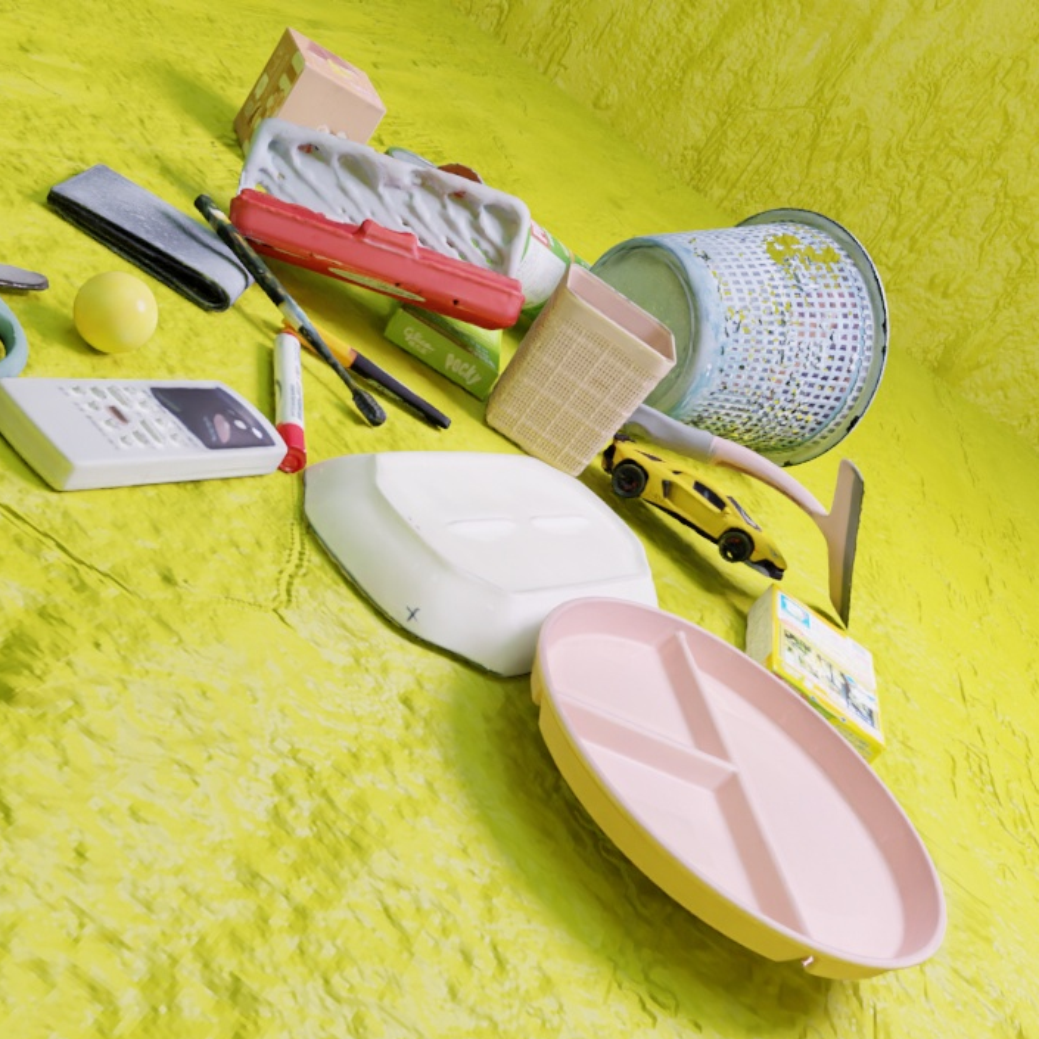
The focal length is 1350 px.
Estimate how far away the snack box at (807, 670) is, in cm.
86.8
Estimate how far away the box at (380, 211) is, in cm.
90.4
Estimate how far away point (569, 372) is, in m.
0.890
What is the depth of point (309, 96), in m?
1.058
